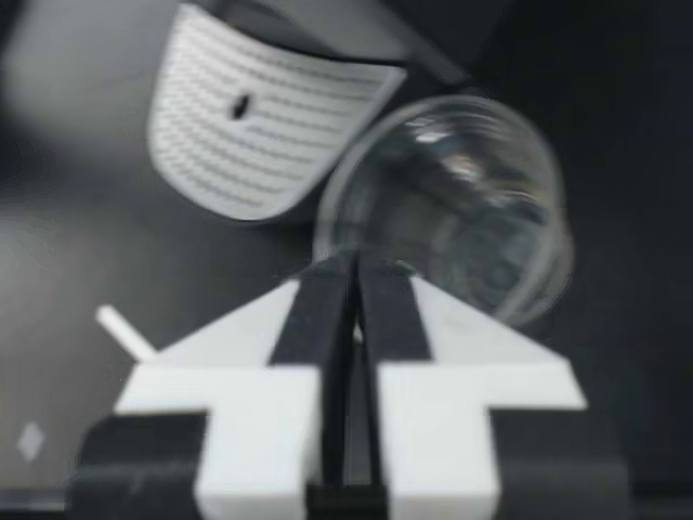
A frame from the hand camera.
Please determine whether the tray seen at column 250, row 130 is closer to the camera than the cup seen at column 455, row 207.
No.

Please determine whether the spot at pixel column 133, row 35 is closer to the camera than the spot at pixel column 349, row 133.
No.

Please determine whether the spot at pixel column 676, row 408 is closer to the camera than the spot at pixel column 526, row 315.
Yes.

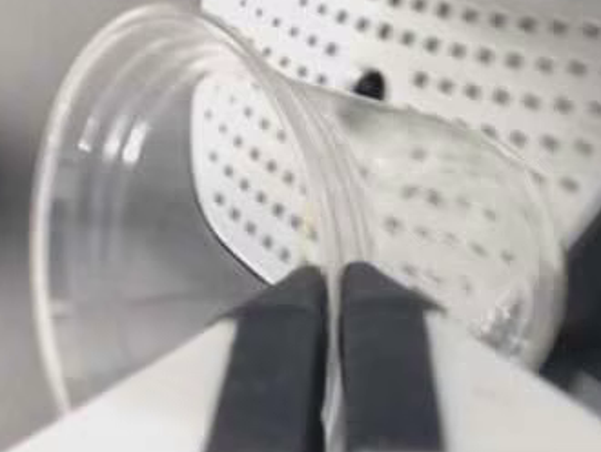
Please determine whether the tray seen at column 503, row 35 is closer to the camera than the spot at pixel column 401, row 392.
No.

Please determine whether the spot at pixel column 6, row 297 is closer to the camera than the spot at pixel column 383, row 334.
No.

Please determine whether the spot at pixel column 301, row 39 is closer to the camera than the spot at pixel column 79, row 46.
Yes.

